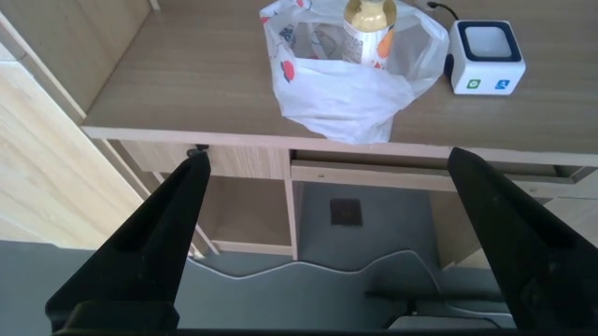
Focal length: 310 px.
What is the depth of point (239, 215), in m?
1.034
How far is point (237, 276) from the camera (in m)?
1.046
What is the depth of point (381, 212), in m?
1.174
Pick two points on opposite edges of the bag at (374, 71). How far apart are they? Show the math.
True size ≈ 26.2 cm
Opposite edges: (272, 71), (442, 71)
Apparent size = 442 - 272 = 170 px
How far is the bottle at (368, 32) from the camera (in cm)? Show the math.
True size ≈ 6.6 cm
Opposite edges: (344, 29), (393, 35)
Apparent size = √((393 - 344)² + (35 - 29)²) = 49 px
Depth = focal length × true size / apparent size = 310 × 6.6 / 49 = 41.8 cm
